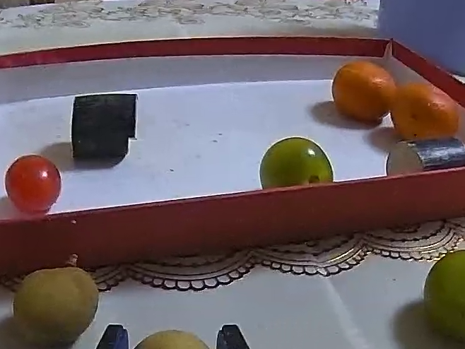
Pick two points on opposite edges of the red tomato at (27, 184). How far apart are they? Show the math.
True span ≈ 2.6 cm
Opposite edges: (5, 184), (61, 184)
Span in pixels = 61 - 5 = 56 px
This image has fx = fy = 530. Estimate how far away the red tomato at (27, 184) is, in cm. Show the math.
Depth = focal length * true span / span in pixels = 530 * 2.6 / 56 = 24.6 cm
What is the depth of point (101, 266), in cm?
21.3
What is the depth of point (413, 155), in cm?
22.9
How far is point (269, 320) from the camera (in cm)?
19.1
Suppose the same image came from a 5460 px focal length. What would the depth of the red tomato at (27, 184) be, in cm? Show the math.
Depth = focal length * true span / span in pixels = 5460 * 2.6 / 56 = 253.5 cm
